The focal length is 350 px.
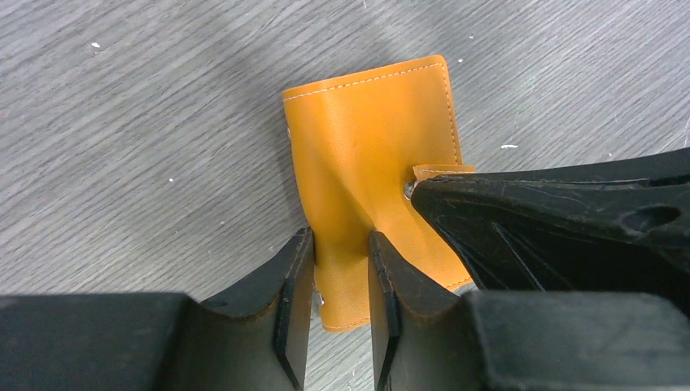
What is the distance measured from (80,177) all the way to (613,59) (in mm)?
259

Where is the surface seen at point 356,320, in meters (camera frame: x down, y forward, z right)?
(0.055, 0.156, 0.005)

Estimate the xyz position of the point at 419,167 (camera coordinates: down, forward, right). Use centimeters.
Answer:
(-1.2, 14.6, 3.1)

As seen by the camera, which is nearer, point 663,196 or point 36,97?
point 663,196

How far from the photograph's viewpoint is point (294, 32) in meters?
0.141

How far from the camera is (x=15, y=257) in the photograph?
0.127 metres

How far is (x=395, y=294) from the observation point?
81 millimetres

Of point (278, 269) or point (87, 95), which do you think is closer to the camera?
point (278, 269)

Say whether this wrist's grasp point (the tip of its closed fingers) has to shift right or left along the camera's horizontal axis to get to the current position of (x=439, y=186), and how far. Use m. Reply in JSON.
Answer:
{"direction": "right", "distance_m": 0.037}

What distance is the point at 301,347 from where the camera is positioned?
10.4 cm

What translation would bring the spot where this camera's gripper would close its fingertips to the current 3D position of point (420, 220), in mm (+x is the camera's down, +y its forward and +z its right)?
(-8, 4, 36)

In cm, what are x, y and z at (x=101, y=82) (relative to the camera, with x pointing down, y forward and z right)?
(-4.1, 12.5, -8.8)

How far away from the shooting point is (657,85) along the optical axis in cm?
20.0

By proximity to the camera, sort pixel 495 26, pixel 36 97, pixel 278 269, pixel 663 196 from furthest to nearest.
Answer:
pixel 495 26 > pixel 36 97 > pixel 278 269 > pixel 663 196

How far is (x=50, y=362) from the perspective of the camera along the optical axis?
0.098 ft

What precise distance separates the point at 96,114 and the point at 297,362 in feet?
0.368

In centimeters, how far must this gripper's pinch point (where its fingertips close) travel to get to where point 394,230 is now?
2.5

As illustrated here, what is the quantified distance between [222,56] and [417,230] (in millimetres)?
106

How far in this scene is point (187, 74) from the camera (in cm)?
13.3

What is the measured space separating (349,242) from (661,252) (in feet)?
0.319

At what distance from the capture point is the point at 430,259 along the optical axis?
0.160 metres

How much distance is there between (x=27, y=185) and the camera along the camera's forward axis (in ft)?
0.409

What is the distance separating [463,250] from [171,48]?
0.131 m

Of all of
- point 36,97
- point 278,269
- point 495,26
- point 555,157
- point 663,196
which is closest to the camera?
point 663,196

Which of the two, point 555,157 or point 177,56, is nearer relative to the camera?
point 177,56

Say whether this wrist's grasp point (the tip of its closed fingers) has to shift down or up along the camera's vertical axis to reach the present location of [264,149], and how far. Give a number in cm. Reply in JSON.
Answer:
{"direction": "up", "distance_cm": 3.8}

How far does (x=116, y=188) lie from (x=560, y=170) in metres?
0.154
